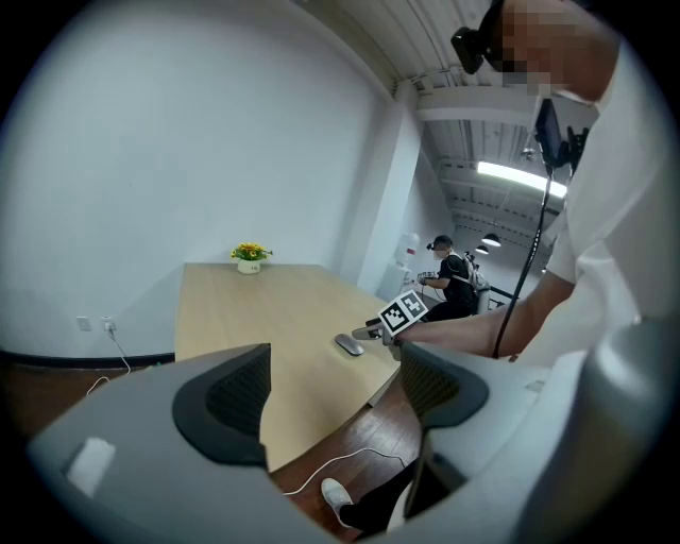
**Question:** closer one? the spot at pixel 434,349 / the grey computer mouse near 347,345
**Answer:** the spot at pixel 434,349

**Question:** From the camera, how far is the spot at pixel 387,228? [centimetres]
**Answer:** 157.7 centimetres

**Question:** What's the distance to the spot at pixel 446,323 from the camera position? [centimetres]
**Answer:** 29.8 centimetres

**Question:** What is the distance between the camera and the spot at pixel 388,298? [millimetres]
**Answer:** 2063 millimetres

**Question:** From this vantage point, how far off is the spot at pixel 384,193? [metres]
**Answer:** 1.354 metres

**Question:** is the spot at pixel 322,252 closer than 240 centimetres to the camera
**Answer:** yep

